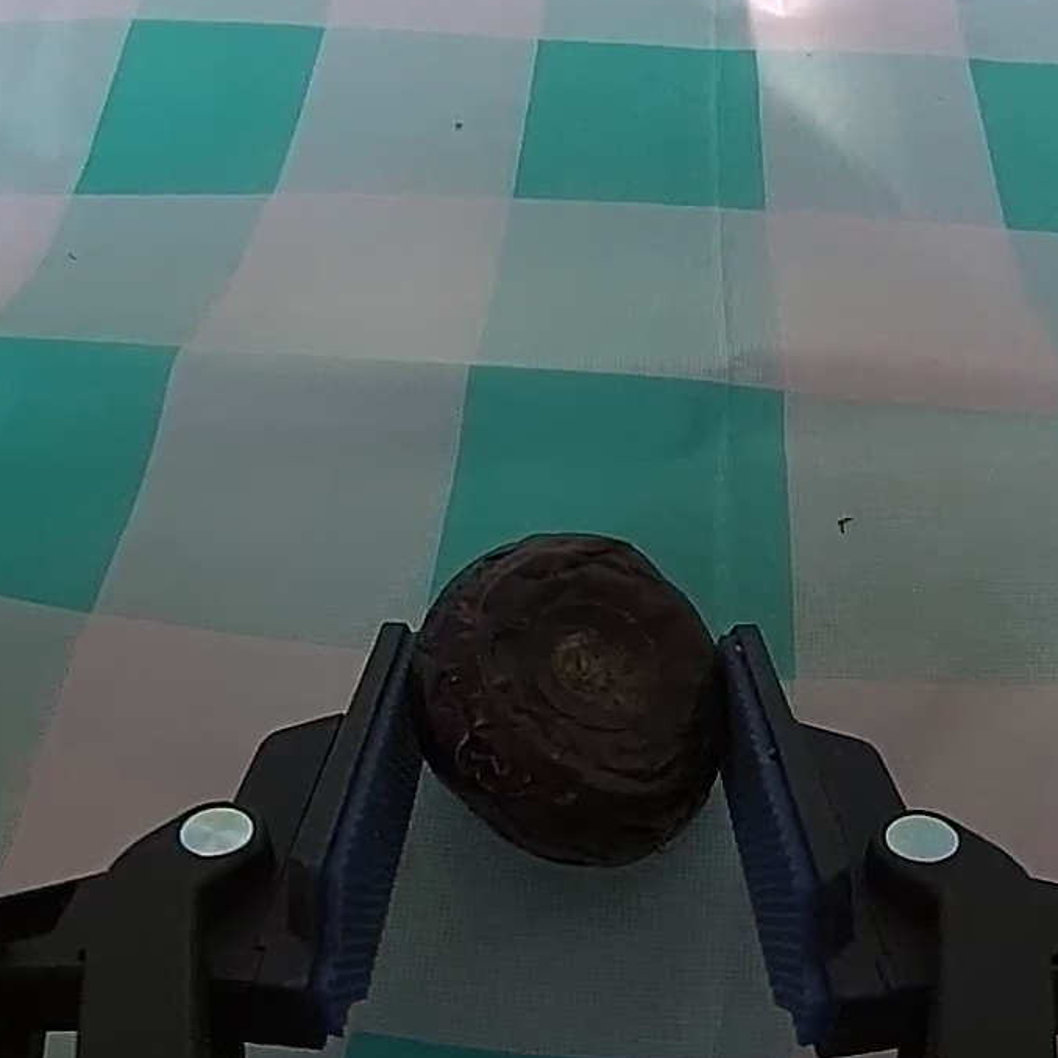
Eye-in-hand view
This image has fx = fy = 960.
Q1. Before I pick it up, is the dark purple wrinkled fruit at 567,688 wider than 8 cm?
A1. no

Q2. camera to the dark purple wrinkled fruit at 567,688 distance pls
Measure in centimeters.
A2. About 10.6 cm.

